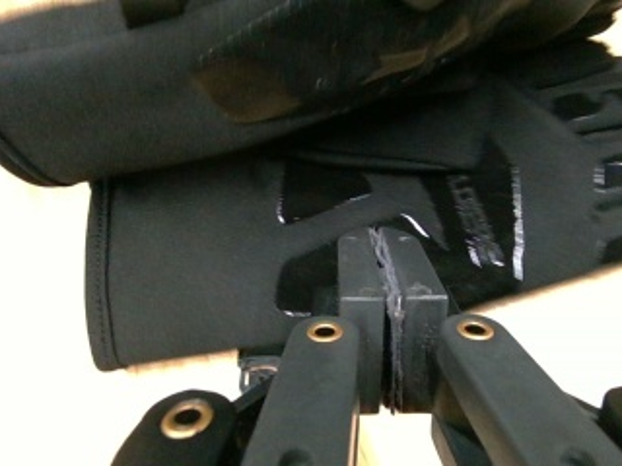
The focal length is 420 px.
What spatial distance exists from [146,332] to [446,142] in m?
0.099

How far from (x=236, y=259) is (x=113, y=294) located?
0.032m

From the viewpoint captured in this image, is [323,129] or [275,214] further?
[323,129]

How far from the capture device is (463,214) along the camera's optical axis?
0.115 metres

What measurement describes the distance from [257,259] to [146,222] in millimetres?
35

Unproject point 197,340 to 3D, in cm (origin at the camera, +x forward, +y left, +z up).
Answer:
(10.4, 2.7, -2.6)

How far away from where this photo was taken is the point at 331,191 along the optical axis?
4.84 inches

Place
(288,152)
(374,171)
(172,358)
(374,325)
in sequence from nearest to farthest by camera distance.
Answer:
1. (374,325)
2. (172,358)
3. (374,171)
4. (288,152)

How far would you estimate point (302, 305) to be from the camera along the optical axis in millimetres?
107

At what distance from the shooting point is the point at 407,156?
125 millimetres

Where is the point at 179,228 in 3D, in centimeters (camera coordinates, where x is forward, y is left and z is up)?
(11.8, 3.6, 0.1)

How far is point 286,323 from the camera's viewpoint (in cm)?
10.5

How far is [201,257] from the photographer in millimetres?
113

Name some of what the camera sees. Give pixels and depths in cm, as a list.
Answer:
- printed cuff [317,241]: 11.3 cm

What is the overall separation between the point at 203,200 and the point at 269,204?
0.065 ft

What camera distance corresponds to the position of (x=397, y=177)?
0.406 feet

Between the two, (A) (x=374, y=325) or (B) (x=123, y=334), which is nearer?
(A) (x=374, y=325)

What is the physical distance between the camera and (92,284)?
0.369ft
